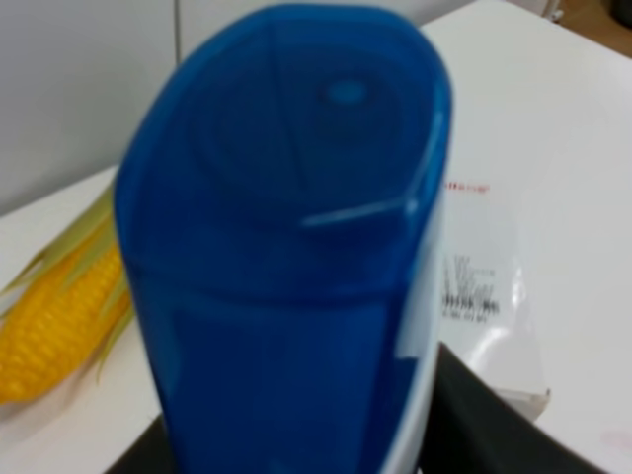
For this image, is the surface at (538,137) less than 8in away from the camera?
No.
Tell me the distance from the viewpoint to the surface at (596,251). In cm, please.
38.2
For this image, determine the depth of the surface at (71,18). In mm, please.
317
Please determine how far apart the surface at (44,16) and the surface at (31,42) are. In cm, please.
1.5
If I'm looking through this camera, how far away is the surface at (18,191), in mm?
341
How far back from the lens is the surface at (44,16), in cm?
30.6
